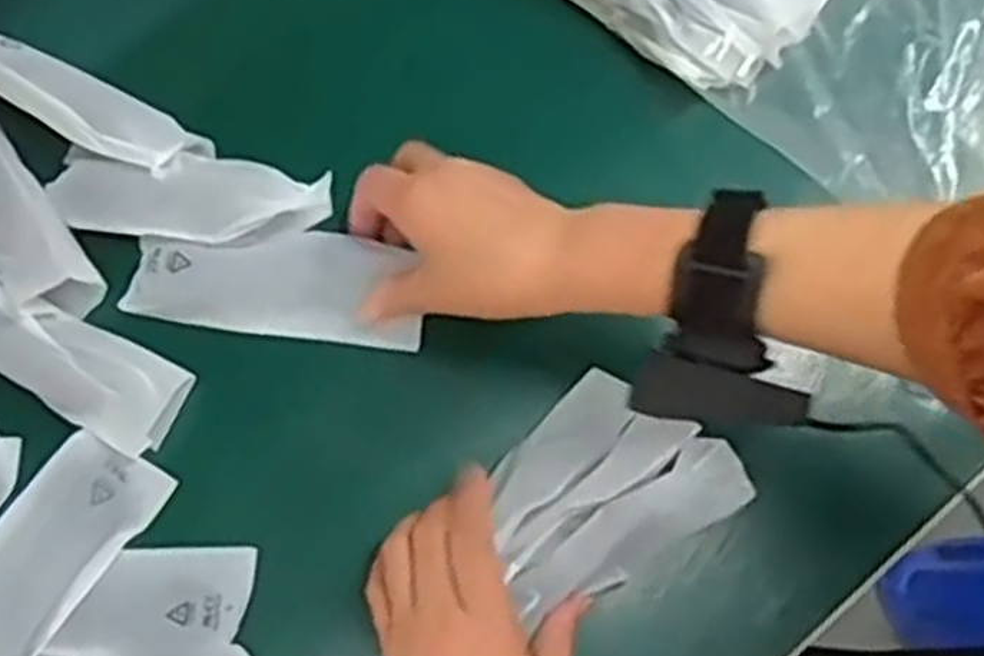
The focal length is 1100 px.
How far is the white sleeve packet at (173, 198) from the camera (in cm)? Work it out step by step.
Opposite edges: (50, 183), (333, 212)
True size ≈ 14.7 cm
Size in pixels = √((333 - 50)² + (212 - 183)²) = 284 px
Distance = focal length · true size / size in pixels = 1100 · 14.7 / 284 = 56.9 cm
